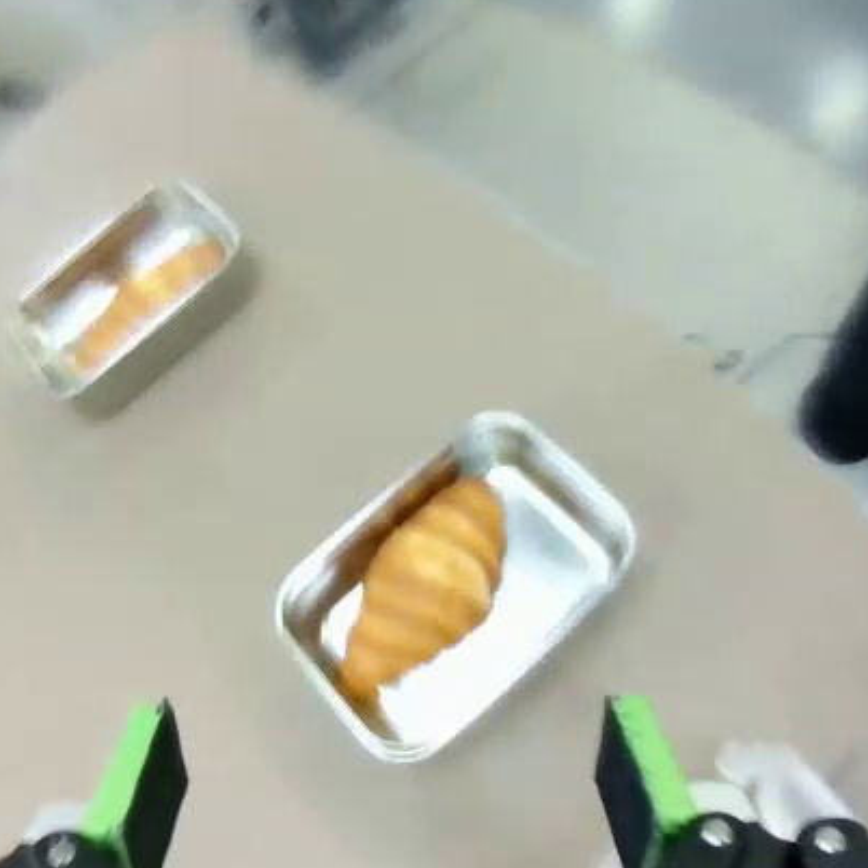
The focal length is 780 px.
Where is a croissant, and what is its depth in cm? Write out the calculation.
Pixel: (432, 577)
Edges: (343, 659), (502, 520)
Apparent size = √((502 − 343)² + (659 − 520)²) = 211 px
True size ≈ 12.3 cm
Depth = focal length × true size ÷ apparent size = 780 × 12.3 ÷ 211 = 45.5 cm
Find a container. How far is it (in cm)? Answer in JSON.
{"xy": [150, 281], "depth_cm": 57.0}
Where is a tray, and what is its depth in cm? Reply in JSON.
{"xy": [573, 538], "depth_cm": 45.8}
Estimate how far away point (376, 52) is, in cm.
194.2
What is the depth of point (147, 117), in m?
0.72
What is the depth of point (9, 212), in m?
0.73
